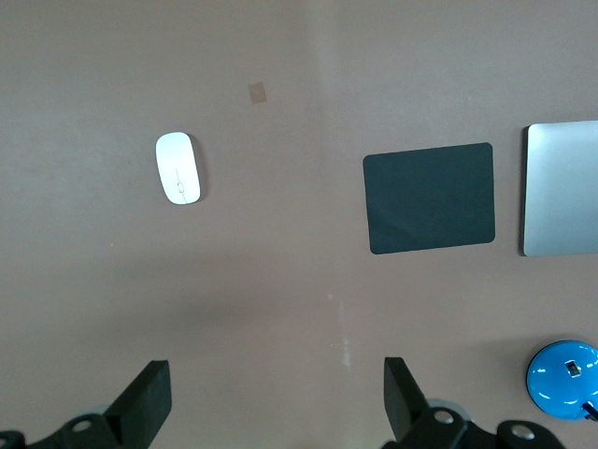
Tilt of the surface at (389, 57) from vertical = 90 deg
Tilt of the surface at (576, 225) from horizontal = 1 deg
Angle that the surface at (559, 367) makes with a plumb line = 85 deg
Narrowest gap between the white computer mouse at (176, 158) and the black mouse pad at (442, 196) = 10.3 inches
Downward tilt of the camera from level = 81 deg
